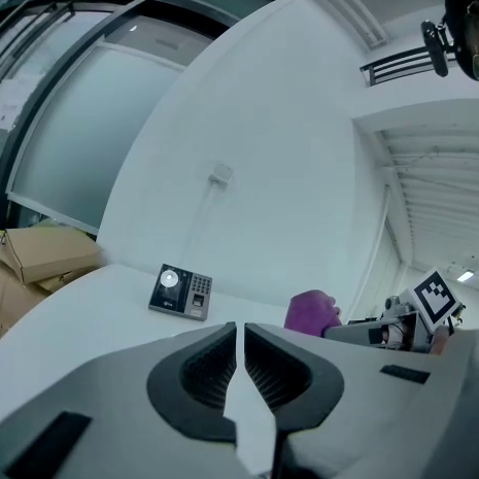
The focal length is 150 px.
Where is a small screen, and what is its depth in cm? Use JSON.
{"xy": [180, 292], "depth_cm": 40.2}
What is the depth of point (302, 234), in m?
0.924
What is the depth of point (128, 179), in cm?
47.9
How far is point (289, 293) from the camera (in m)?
0.992
